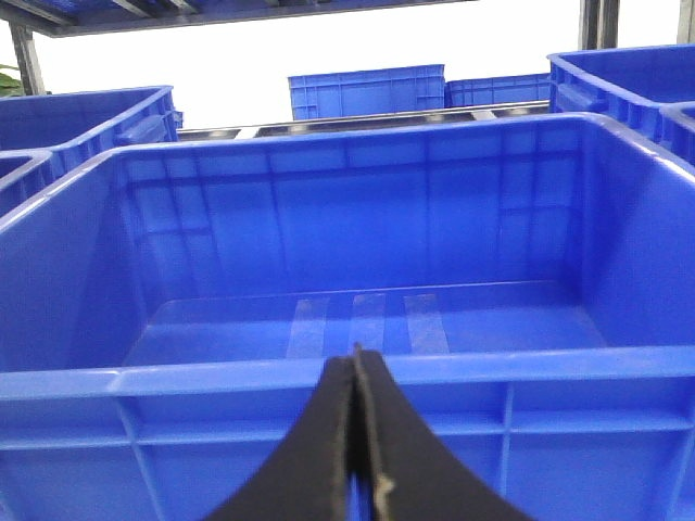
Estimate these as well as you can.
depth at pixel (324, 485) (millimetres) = 68
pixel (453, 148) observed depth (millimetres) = 465
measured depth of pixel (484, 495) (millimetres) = 66
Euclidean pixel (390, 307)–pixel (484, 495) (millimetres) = 442
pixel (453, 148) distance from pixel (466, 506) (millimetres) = 427
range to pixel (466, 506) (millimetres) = 63
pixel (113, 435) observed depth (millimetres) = 202
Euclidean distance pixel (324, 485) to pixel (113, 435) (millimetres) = 163
